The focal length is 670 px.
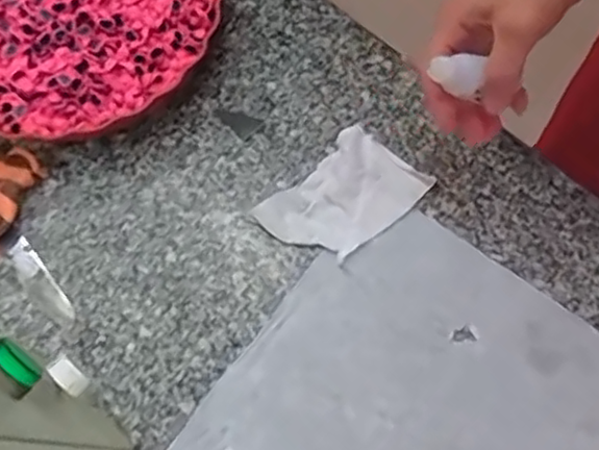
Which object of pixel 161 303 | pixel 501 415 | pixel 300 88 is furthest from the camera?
pixel 300 88

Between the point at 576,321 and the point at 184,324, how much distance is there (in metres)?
0.281

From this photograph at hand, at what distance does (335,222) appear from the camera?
50.8 cm

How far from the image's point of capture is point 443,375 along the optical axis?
18.46 inches

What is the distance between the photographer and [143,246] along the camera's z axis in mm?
521

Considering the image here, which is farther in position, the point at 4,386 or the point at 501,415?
the point at 501,415

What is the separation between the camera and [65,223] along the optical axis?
53.3 centimetres

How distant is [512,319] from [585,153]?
223 mm

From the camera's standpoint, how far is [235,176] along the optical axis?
535 millimetres

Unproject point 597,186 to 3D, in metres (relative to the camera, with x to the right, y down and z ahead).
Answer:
(0.286, -0.036, 0.629)

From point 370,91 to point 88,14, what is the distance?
9.11 inches

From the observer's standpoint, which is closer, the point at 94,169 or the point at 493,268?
the point at 493,268

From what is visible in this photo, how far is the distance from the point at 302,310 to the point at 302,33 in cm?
24.3

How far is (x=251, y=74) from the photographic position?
1.863ft

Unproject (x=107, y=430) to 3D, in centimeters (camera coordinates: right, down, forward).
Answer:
(-13.0, 14.0, 47.6)

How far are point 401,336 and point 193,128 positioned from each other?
23.5 centimetres

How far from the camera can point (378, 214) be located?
20.05 inches

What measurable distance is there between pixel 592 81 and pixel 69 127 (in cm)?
42.2

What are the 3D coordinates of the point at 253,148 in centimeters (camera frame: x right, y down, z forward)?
(-3.6, -6.2, 54.2)

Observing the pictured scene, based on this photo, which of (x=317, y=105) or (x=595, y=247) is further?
(x=317, y=105)

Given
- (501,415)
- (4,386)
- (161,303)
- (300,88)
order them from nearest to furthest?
1. (4,386)
2. (501,415)
3. (161,303)
4. (300,88)

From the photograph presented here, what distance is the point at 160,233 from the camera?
1.719 feet

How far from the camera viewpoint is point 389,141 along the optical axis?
53.6 centimetres
